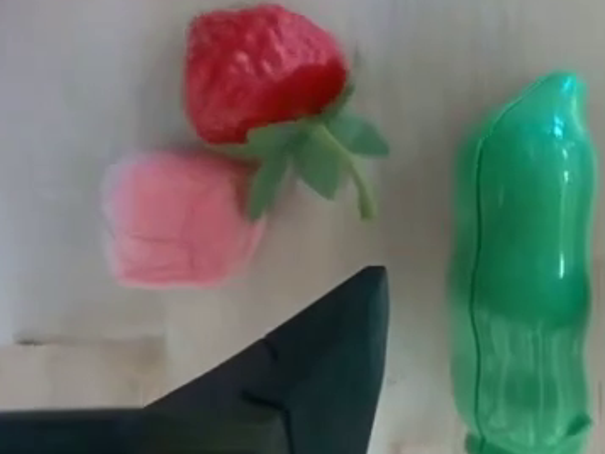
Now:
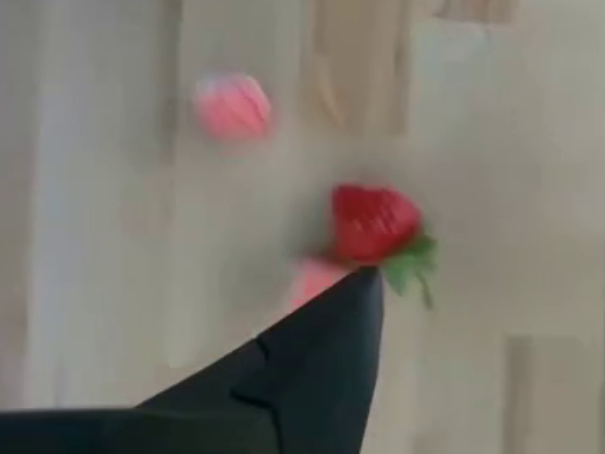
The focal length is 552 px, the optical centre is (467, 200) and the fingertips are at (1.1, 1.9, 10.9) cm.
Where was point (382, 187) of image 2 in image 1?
[284, 11]
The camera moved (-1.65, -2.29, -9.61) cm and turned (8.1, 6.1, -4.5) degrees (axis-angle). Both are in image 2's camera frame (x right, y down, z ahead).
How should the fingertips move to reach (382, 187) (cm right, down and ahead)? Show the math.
Same point in image 1: (284, 11)
Lens distortion: small
Corrected for the turn = (284, 11) rotated by (-8.1, -6.1, 4.5) degrees = (238, 73)
Disparity in x = 238 - 382 = -144 px
Pixels from centre = 238 - 467 = -229 px
Depth = (focal length * move right - pixels from centre * move ahead) / disparity = (552 * (-1.65) - (-229) * (-9.61)) / (-144) = (-910.8 - 2200.69) / (-144) = -3111.49 / (-144) = 21.6 cm
Right of the camera = (x - centre x) * depth / focal length = (382 - 467) * 21.6 / 552 = -3.3 cm
Down from the camera = (y - centre y) * depth / focal length = (187 - 200) * 21.6 / 552 = -0.5 cm
From the fingertips = (right, down, depth) - fingertips = (-3.3, -0.5, 21.6) - (1.1, 1.9, 10.9) = (-4.4, -2.4, 10.7) cm
Between the fingers? no
